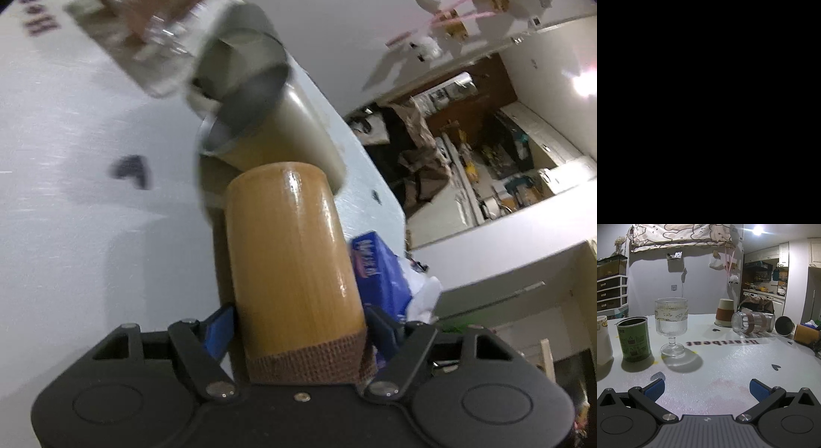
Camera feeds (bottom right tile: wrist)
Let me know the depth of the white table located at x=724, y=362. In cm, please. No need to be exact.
27 cm

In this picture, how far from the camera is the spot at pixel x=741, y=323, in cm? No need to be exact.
41 cm

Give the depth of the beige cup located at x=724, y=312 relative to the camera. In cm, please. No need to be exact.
48 cm

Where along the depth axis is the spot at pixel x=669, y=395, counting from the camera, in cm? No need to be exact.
17 cm

